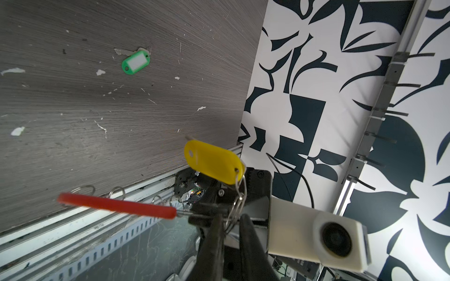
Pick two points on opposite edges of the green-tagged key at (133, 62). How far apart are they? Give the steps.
True size ≈ 5.0 cm
Edge pixels: (123, 70), (148, 53)
Apparent size = √((148 - 123)² + (70 - 53)²) = 30 px
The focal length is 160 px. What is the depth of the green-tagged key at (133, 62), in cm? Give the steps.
Depth = focal length · true size / apparent size = 160 · 5.0 / 30 = 26.7 cm
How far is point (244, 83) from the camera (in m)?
0.615
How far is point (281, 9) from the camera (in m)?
0.631
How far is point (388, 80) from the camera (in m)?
0.480
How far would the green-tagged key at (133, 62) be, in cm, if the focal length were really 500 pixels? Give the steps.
Depth = focal length · true size / apparent size = 500 · 5.0 / 30 = 83.3 cm
